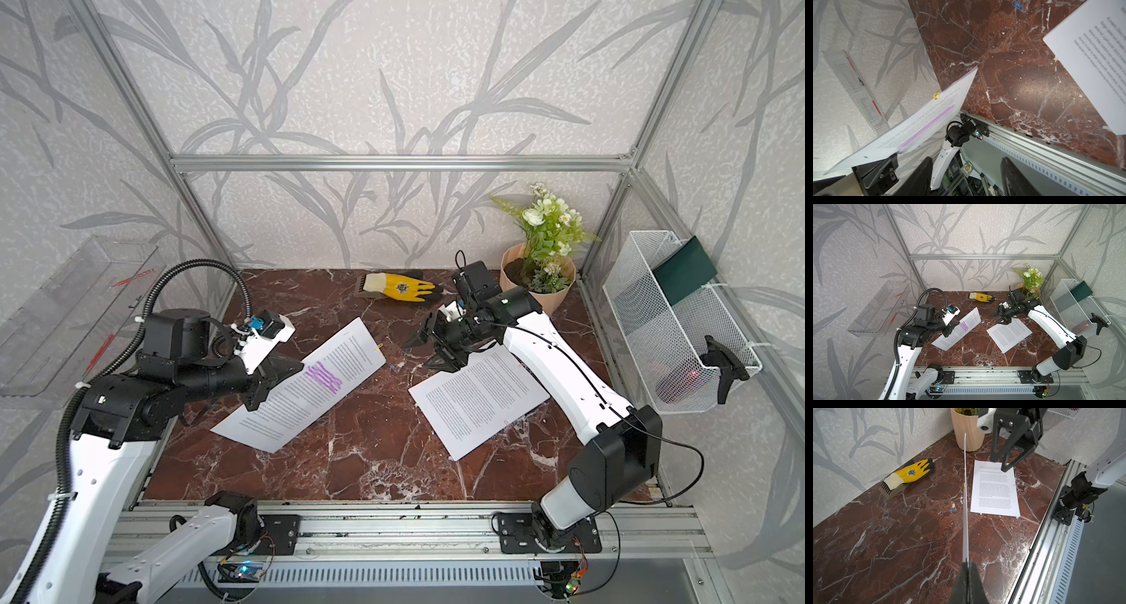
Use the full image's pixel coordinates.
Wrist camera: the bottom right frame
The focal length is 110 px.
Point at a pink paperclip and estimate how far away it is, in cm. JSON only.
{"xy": [1015, 484], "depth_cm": 54.5}
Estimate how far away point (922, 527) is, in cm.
43.8
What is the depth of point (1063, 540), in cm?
42.5
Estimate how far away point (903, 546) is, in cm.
40.3
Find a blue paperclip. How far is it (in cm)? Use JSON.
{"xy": [951, 510], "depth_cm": 47.4}
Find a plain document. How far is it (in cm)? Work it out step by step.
Position in the image: (994, 489)
Edges: (972, 486), (1016, 490)
Size in the image = sqrt((1016 - 972)^2 + (490 - 486)^2) = 44 px
Actual size: about 21.3 cm
Depth = focal length * actual size / size in the image = 110 * 21.3 / 44 = 53.2 cm
